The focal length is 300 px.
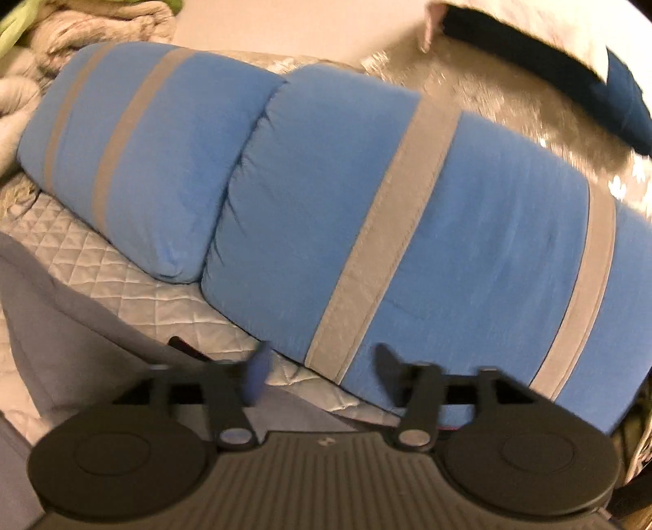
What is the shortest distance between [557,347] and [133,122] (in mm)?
650

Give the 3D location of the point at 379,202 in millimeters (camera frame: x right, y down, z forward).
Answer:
(53, -62, 297)

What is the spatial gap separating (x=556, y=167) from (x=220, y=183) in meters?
0.419

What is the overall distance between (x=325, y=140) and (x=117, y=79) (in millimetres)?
451

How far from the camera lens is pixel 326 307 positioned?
316 millimetres

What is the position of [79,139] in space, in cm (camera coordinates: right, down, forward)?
(-46.5, -24.4, 39.8)

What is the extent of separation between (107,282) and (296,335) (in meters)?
0.279

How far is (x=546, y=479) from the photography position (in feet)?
0.106

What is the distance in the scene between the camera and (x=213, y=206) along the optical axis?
37.6 cm

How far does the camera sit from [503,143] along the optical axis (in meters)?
0.280

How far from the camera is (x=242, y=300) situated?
0.359 m

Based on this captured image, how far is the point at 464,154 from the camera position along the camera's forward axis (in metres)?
0.280

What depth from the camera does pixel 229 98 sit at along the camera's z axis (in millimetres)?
375

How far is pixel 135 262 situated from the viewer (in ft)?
1.310

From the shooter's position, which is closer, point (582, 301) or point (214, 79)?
point (582, 301)

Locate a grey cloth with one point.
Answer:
[60,326]

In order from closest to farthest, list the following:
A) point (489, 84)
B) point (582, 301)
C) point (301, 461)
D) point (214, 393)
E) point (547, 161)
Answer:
point (301, 461) < point (214, 393) < point (582, 301) < point (547, 161) < point (489, 84)

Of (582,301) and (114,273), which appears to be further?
(114,273)
